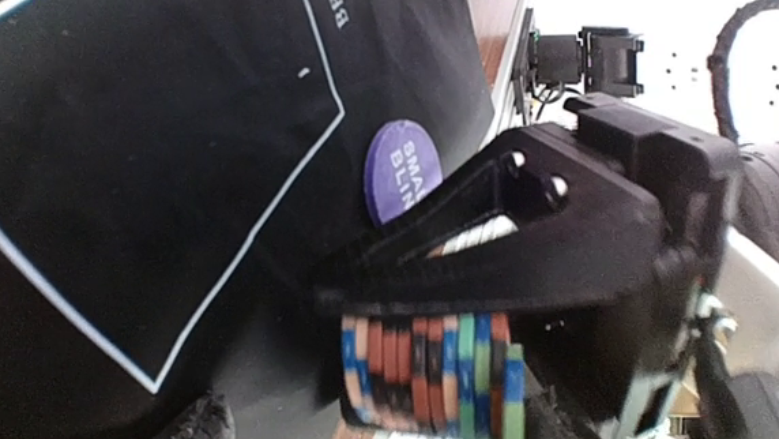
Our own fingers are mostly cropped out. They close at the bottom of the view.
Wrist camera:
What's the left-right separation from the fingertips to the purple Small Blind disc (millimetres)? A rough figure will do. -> 9mm to the right
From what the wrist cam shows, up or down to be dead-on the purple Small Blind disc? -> up
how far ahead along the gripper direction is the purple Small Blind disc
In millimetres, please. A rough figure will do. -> approx. 93mm
